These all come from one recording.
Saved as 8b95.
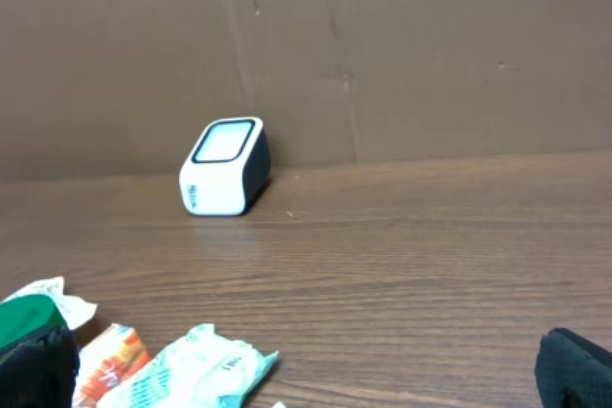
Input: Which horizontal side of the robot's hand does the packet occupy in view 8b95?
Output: left
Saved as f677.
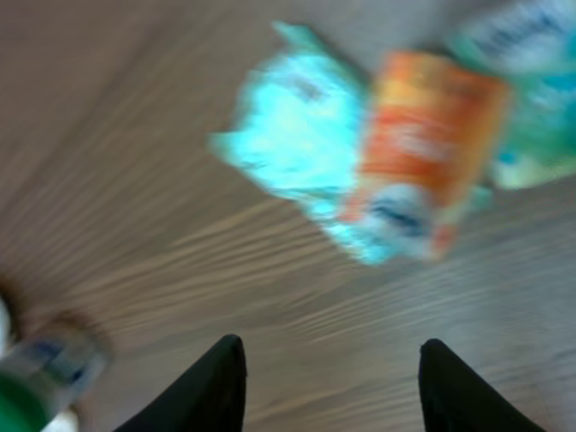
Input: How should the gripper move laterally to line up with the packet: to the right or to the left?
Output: right
